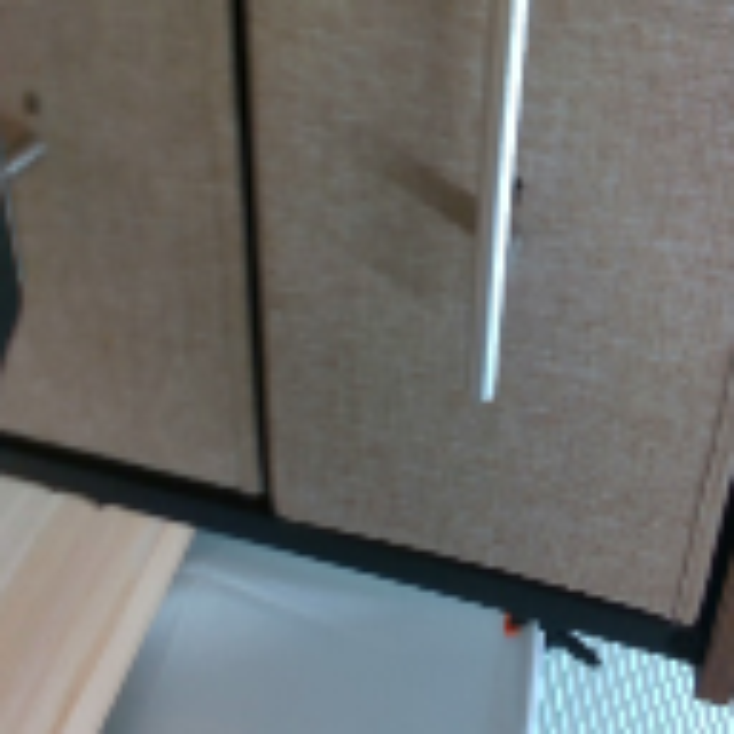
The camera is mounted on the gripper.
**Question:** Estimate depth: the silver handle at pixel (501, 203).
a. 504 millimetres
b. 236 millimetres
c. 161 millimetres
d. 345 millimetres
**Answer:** b

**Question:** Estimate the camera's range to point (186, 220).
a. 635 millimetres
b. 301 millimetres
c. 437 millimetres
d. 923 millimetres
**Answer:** b

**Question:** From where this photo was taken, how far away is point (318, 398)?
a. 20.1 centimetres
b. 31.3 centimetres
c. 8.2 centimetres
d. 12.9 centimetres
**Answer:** b

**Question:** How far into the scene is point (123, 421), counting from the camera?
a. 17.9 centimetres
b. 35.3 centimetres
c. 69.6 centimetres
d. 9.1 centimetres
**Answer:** b

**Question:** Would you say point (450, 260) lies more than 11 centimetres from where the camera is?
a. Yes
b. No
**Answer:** a

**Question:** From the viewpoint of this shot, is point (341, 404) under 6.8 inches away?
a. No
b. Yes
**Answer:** a

